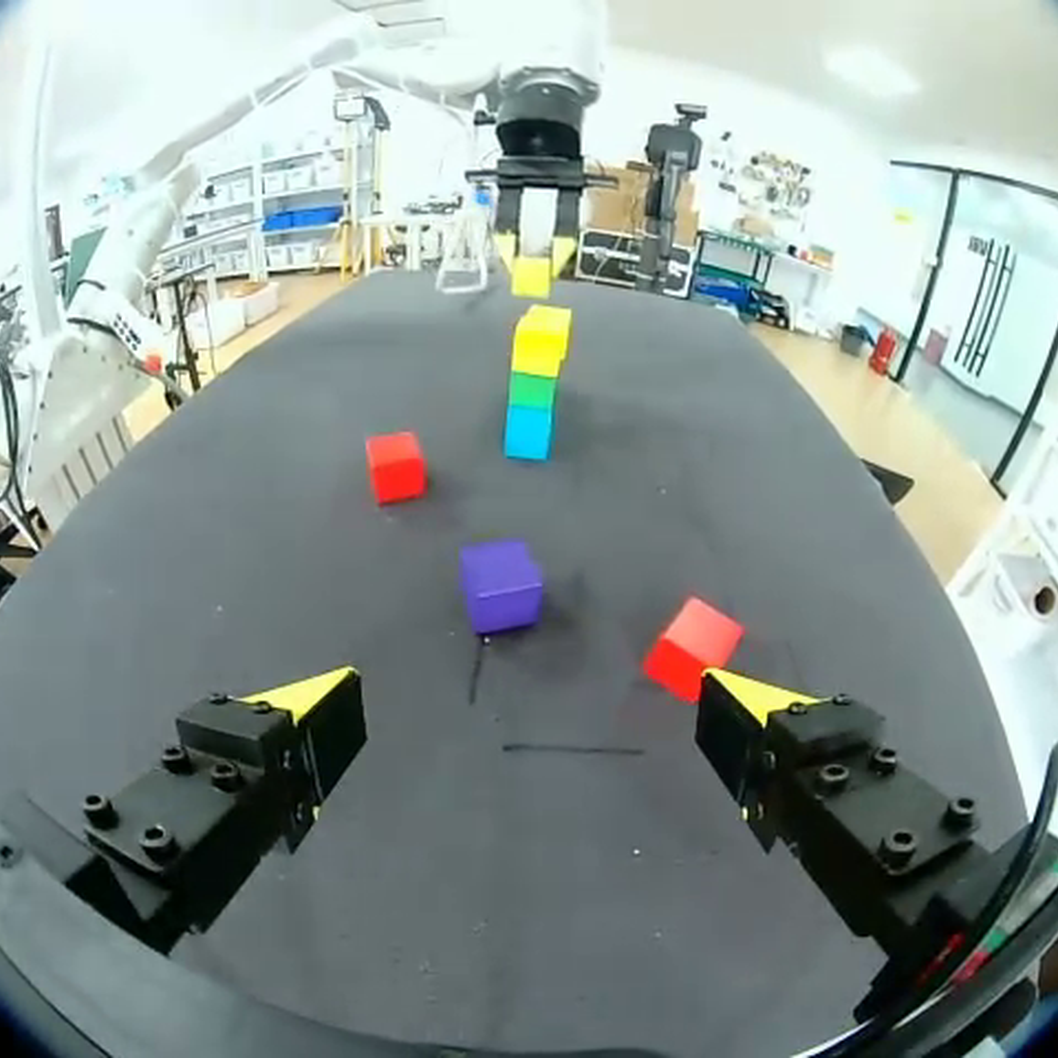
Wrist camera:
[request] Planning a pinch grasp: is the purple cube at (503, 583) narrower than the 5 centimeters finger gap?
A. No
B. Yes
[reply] B.
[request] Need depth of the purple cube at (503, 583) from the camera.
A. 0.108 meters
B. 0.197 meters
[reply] B.
